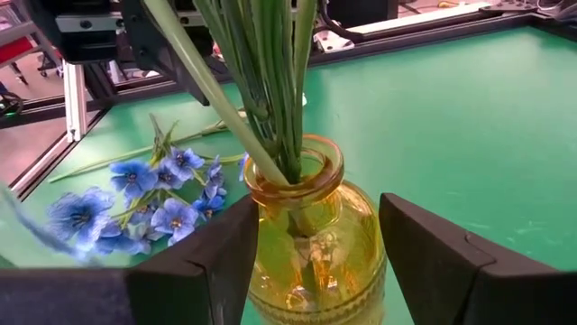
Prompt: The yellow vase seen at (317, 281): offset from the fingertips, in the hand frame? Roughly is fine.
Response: right by 0 cm / down by 2 cm / back by 2 cm

